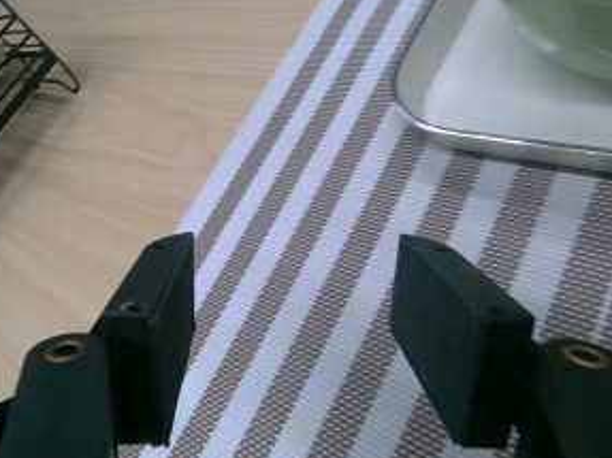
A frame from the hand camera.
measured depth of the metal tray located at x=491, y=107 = 18.2 centimetres
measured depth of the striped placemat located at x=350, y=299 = 16.6 centimetres
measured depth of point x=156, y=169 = 24.4 centimetres
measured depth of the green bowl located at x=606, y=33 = 13.3 centimetres
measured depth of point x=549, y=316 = 14.1 centimetres
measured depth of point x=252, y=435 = 15.4 centimetres
